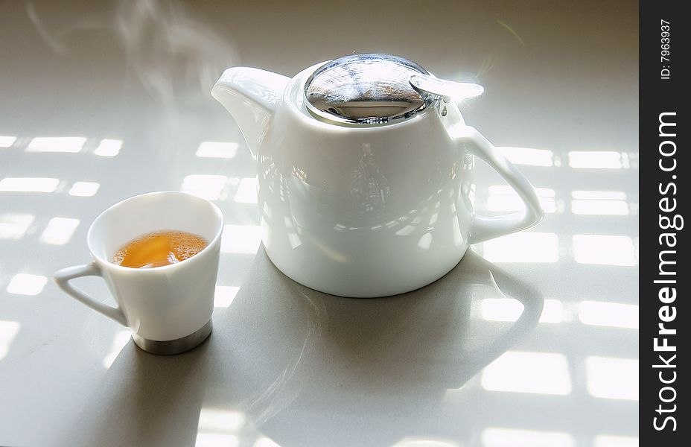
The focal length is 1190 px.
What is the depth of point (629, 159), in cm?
90.8
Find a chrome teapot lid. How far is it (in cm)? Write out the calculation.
Position in the image: (376, 89)
Endpoints: (304, 92), (482, 88)
Apparent span = sqrt((482 - 304)^2 + (92 - 88)^2) = 178 px
Real span: about 11.0 cm
Depth = focal length * real span / apparent span = 1190 * 11.0 / 178 = 73.5 cm
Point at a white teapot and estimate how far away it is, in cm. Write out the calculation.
Position in the image: (365, 172)
Endpoints: (214, 89), (511, 232)
Apparent span = sqrt((511 - 214)^2 + (232 - 89)^2) = 330 px
Real span: about 20.6 cm
Depth = focal length * real span / apparent span = 1190 * 20.6 / 330 = 74.3 cm
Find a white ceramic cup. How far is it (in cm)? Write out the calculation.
Position in the image: (156, 290)
Endpoints: (144, 194), (165, 352)
Apparent span = sqrt((165 - 144)^2 + (352 - 194)^2) = 159 px
Real span: about 9.6 cm
Depth = focal length * real span / apparent span = 1190 * 9.6 / 159 = 71.8 cm
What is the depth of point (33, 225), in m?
0.862
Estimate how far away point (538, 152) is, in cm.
92.9
